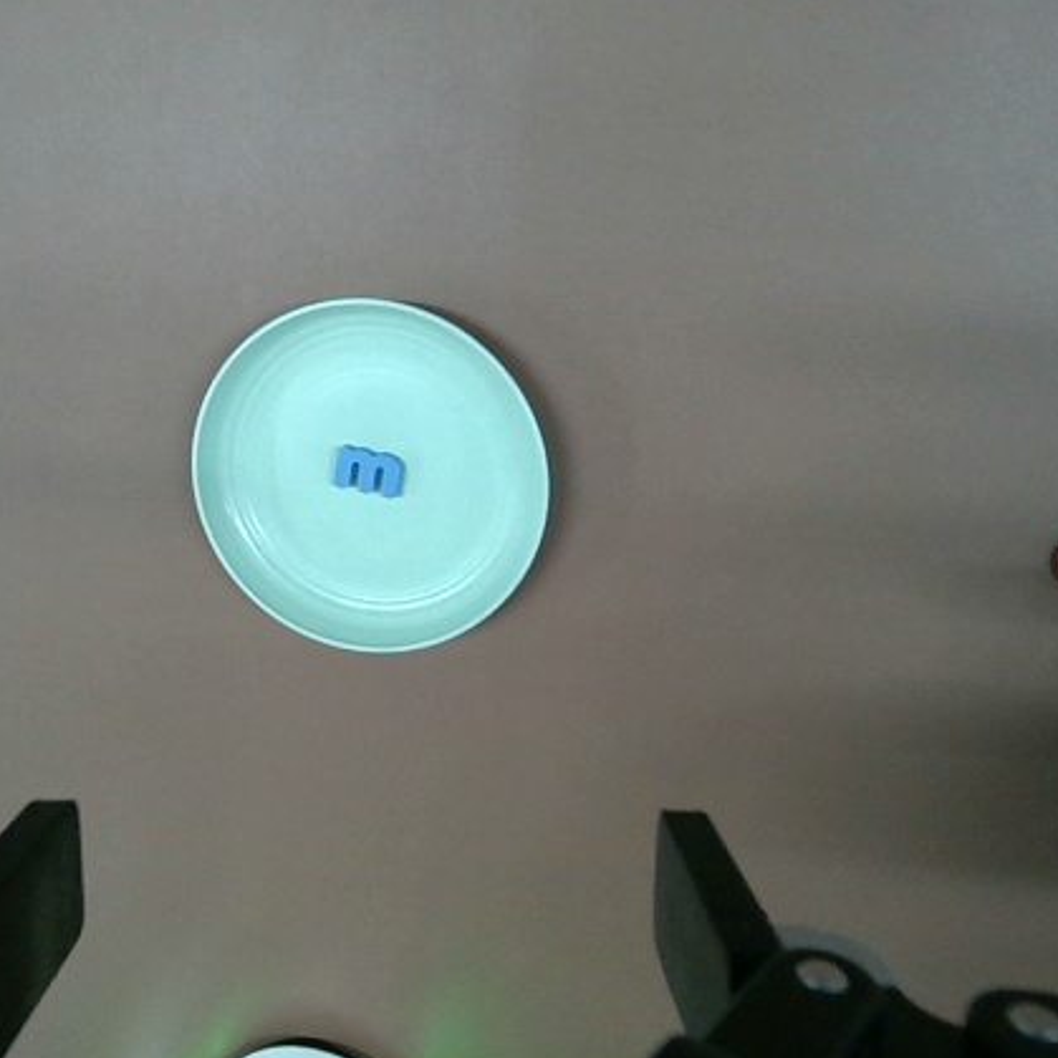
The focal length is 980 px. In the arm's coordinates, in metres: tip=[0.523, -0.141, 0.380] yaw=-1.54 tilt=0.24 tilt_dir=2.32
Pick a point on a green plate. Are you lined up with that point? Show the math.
Green plate: at (261, 541)
Spot straight below the gripper: (535, 440)
Gap right in the image ≈ -0.160 m
Gap up in the image ≈ -0.066 m
Image right, in the arm's axes = (cos(yaw), sin(yaw)) = (cos(-1.54), sin(-1.54)) = (0.031, -1.000)
Image up, in the arm's axes = (-sin(yaw), cos(yaw)) = (1.000, 0.031)
Move = gap right × image right + gap up × image up = -0.160 × (0.031, -1.000) + (-0.066) × (1.000, 0.031) = (-0.071, 0.158) m
Goal = tip + move = (0.523, -0.141) + (-0.071, 0.158) = (0.452, 0.017) m
Distance to move = √((-0.071)² + 0.158²) = 0.173 m
Lined up (within 0.02 m)? 0.173 ≥ 0.02, so no
